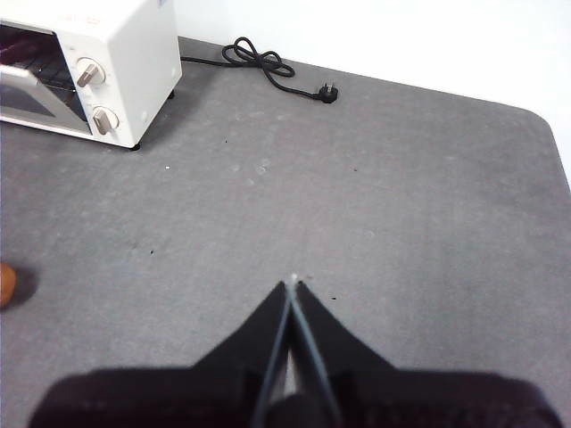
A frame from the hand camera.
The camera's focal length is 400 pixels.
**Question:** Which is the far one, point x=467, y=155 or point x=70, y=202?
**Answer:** point x=467, y=155

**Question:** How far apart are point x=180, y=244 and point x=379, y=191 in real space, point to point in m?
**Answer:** 0.323 metres

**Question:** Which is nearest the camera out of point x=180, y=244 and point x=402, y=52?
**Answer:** point x=180, y=244

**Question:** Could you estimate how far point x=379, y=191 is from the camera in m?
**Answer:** 0.656 metres

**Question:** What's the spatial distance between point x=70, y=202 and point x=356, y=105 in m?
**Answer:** 0.530 metres

